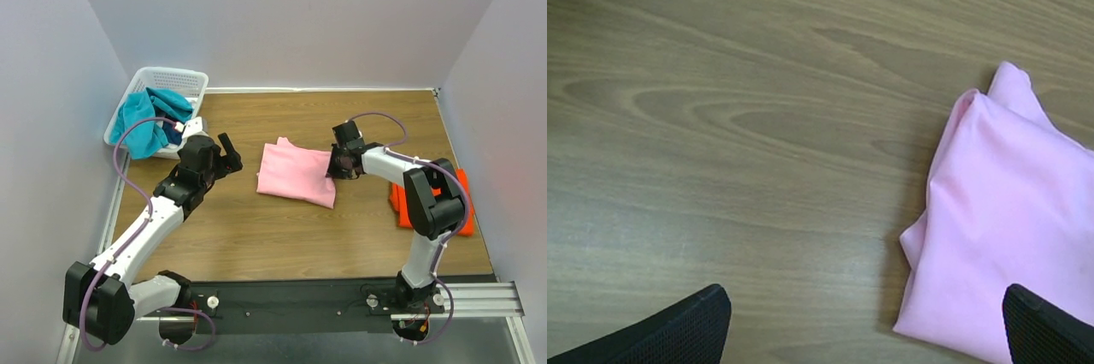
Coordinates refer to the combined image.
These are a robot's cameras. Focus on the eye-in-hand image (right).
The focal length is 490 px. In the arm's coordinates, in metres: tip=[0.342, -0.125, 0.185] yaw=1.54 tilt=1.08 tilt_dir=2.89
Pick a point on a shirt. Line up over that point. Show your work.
Shirt: pixel (1004, 231)
Where the gripper would land: (769, 306)
Offset right in the picture ≈ 0.157 m
Offset up in the picture ≈ 0.053 m
Picture right, in the arm's axes = (cos(yaw), sin(yaw)) = (cos(1.54), sin(1.54)) = (0.031, 1.000)
Picture up, in the arm's axes = (-sin(yaw), cos(yaw)) = (-1.000, 0.031)
Move = offset right × picture right + offset up × picture up = 0.157 × (0.031, 1.000) + 0.053 × (-1.000, 0.031) = (-0.048, 0.159) m
New position = tip + move = (0.342, -0.125) + (-0.048, 0.159) = (0.294, 0.034) m
Distance to move = √((-0.048)² + 0.159²) = 0.166 m
Lined up already (within 0.02 m)? 0.166 ≥ 0.02, so no
